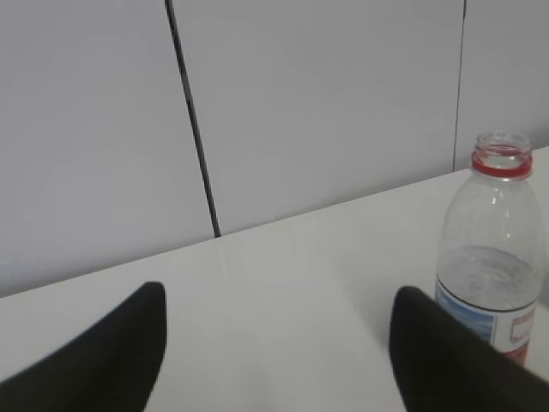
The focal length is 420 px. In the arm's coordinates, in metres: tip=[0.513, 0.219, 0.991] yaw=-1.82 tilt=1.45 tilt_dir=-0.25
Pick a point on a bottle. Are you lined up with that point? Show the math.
Bottle: pixel (492, 249)
Spot straight below the gripper: below the picture
Offset right in the picture ≈ 0.128 m
Offset up in the picture ≈ 0.128 m
Picture right, in the arm's axes = (cos(yaw), sin(yaw)) = (cos(-1.82), sin(-1.82)) = (-0.247, -0.969)
Picture up, in the arm's axes = (-sin(yaw), cos(yaw)) = (0.969, -0.247)
Move = offset right × picture right + offset up × picture up = 0.128 × (-0.247, -0.969) + 0.128 × (0.969, -0.247) = (0.092, -0.156) m
Goal = tip + move = (0.513, 0.219) + (0.092, -0.156) = (0.605, 0.063) m
Distance to move = √(0.092² + (-0.156)²) = 0.181 m
Lined up (within 0.02 m)? 0.181 ≥ 0.02, so no
